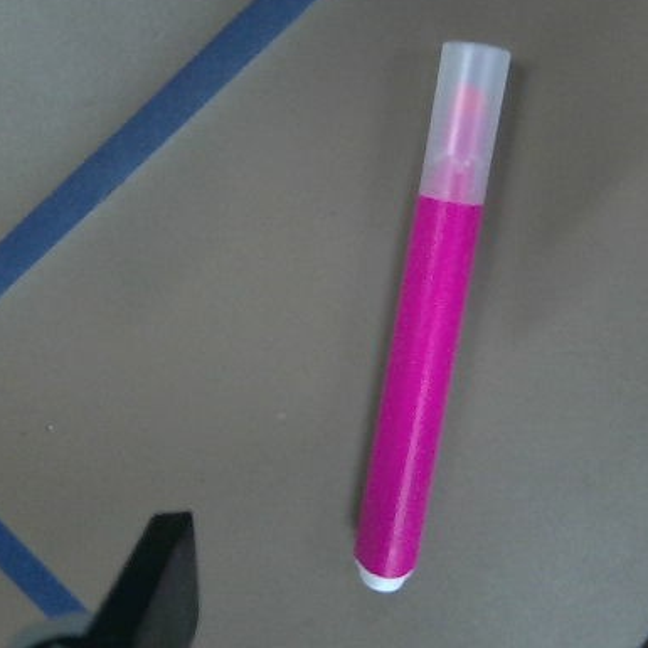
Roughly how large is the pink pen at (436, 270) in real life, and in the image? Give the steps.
Physical span ≈ 13.2 cm
Opposite edges: (380, 591), (477, 44)
Span in pixels = √((477 − 380)² + (591 − 44)²) = 556 px
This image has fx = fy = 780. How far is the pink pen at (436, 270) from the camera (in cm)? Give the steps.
Distance from the camera = focal length × physical span ÷ span in pixels = 780 × 13.2 ÷ 556 = 18.5 cm
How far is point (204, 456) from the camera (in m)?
0.200
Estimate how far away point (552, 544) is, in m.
0.196
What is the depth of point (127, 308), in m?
0.196
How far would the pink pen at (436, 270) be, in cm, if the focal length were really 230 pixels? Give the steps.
Distance from the camera = focal length × physical span ÷ span in pixels = 230 × 13.2 ÷ 556 = 5.5 cm
